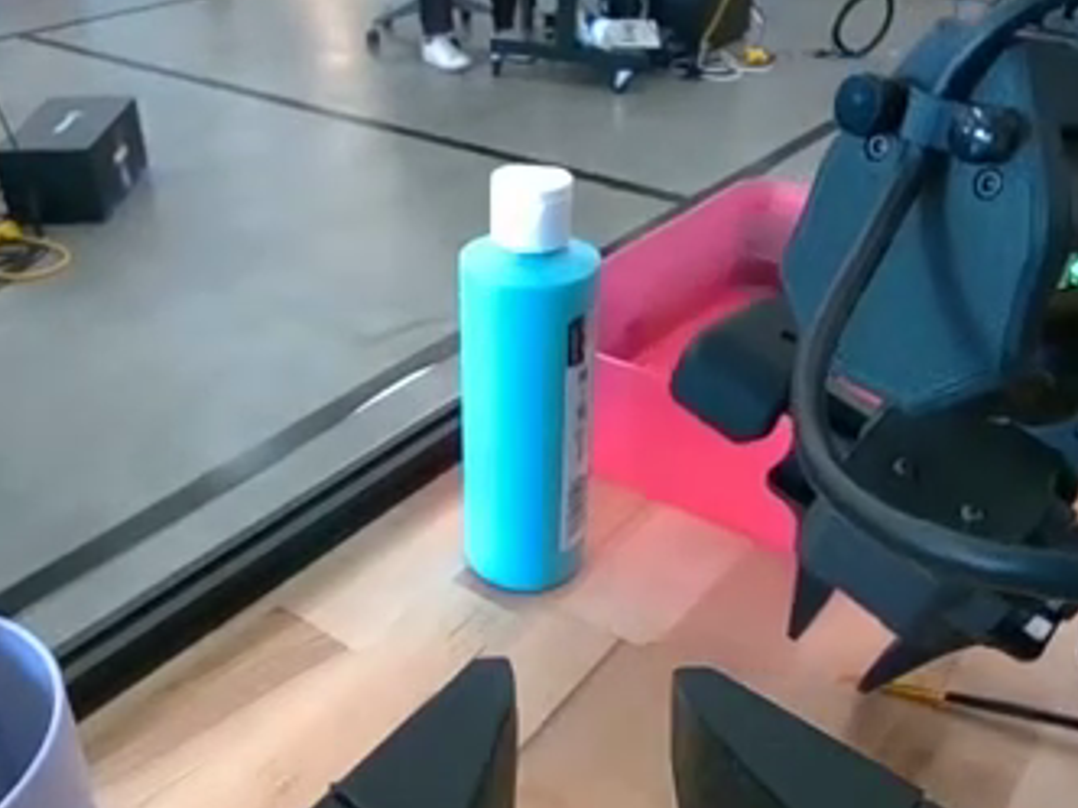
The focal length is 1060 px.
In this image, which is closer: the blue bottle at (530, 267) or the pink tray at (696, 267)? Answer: The blue bottle
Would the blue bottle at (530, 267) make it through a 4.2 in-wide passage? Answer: Yes
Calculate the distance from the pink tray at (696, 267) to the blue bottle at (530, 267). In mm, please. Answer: ~286 mm
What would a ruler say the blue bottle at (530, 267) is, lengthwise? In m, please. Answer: ~0.163 m
